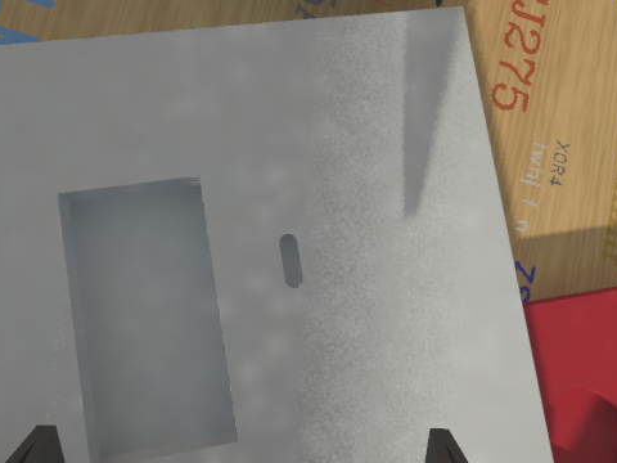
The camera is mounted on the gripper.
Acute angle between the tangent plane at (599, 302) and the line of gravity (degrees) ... 90
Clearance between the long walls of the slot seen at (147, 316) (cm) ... 3.2
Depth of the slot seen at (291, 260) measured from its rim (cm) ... 0.4
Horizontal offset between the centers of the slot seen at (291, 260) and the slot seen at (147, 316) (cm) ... 3.5
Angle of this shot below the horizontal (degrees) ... 78
